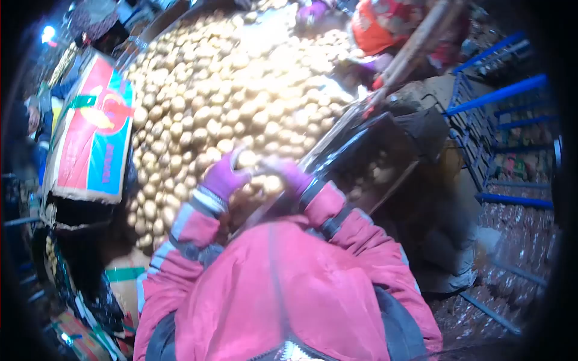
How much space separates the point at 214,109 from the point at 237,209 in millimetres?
311

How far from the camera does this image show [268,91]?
543 mm

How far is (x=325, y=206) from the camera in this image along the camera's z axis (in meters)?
0.39

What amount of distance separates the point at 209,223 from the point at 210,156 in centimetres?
24.8

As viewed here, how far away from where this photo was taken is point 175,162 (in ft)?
1.51

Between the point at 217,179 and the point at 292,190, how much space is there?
0.16 m

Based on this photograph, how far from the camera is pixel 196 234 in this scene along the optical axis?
0.31m

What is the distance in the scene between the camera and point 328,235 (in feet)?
1.18

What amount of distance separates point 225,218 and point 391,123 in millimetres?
824

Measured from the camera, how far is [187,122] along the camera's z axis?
467mm

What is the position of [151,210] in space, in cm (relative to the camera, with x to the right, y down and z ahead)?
(-38.2, 7.8, 42.7)

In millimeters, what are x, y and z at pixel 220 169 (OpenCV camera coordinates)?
(-127, -27, 356)

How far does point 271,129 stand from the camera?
53.1 cm

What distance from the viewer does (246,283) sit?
19.3 centimetres

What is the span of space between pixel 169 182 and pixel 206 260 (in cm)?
28.1

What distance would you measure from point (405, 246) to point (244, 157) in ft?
11.37

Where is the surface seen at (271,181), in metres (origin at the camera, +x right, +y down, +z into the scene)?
(-0.028, -0.003, 0.411)

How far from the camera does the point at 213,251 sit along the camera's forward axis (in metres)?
0.33
